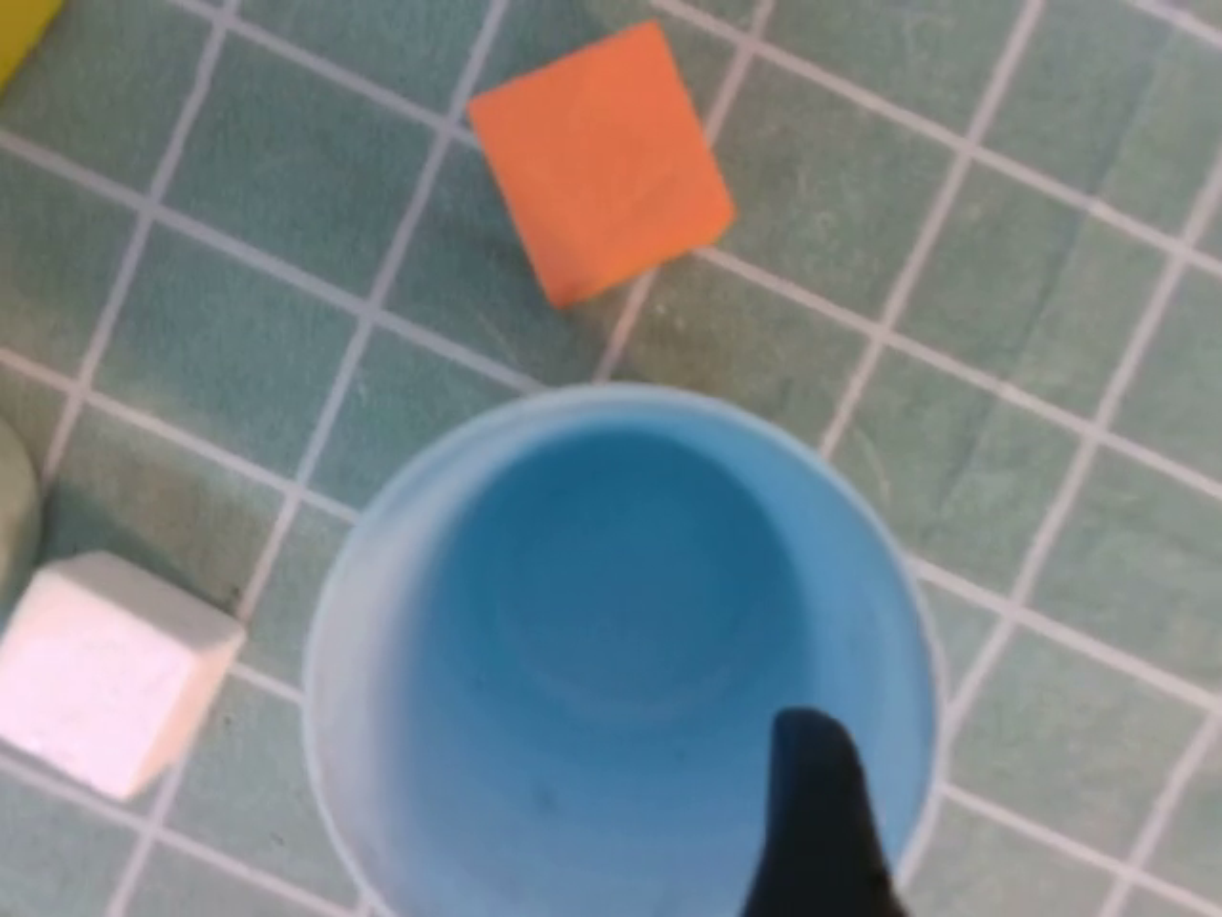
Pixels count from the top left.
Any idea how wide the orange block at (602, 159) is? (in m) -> Somewhere near 0.035 meters.
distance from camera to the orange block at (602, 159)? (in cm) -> The orange block at (602, 159) sits about 19.4 centimeters away.
